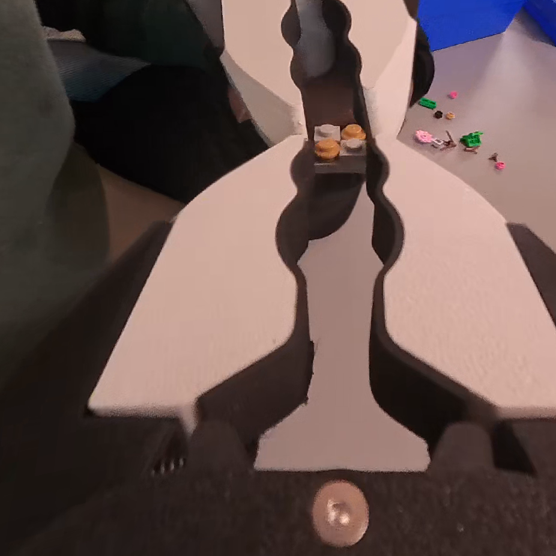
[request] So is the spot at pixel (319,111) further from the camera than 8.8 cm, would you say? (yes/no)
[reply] yes
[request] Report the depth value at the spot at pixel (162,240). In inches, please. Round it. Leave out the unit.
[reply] 4
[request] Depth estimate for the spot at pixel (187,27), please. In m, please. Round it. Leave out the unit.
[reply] 0.29
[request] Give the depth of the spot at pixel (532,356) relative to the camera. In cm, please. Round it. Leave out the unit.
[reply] 7
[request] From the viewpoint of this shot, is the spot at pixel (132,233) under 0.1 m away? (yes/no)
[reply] no
